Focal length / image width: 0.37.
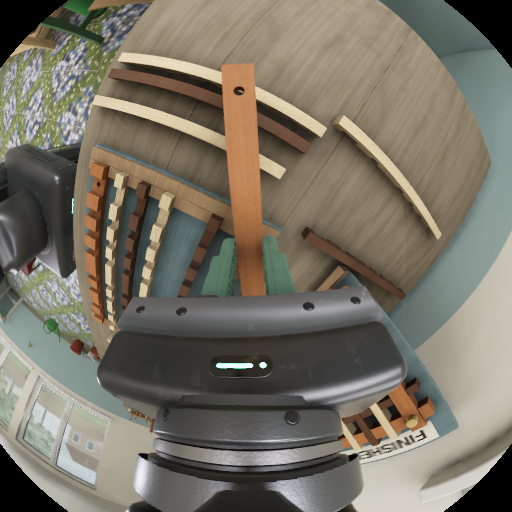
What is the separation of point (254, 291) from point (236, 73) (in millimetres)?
182

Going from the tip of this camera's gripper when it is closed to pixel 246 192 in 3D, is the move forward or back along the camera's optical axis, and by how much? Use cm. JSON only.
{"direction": "back", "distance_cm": 3.1}

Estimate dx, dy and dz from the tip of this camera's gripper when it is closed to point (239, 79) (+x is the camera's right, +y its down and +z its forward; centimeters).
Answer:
(-0.6, -11.0, -7.5)

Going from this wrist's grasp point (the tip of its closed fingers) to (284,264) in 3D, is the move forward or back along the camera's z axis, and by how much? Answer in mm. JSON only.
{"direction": "back", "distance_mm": 44}

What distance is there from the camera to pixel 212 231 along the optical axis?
19.4cm

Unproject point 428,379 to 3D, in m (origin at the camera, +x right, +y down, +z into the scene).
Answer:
(0.211, 0.151, 0.129)

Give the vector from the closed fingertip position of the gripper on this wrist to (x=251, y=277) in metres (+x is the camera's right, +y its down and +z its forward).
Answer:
(0.001, 0.027, 0.007)

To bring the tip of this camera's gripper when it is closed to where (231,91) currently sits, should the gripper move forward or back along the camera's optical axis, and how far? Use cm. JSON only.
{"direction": "back", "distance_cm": 7.0}

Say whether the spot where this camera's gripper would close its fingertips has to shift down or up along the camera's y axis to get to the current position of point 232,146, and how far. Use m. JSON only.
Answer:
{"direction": "up", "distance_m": 0.066}

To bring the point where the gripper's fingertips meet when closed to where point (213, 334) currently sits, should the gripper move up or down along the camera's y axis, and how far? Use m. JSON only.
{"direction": "down", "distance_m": 0.035}

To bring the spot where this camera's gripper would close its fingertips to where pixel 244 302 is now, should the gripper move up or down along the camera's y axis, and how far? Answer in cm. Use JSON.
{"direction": "down", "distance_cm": 2.6}

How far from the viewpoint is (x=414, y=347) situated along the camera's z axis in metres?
0.240

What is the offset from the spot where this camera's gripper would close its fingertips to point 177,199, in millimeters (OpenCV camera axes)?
(-77, -52, 21)

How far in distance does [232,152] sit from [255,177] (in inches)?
0.95

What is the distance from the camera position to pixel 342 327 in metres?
0.060

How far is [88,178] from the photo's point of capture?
6.90 inches

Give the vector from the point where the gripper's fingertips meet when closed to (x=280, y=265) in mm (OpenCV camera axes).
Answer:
(21, 13, -45)

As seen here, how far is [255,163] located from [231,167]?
0.055 ft

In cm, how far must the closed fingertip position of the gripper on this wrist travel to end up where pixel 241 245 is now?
1.2

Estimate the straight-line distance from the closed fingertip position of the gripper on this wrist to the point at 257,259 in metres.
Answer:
0.013
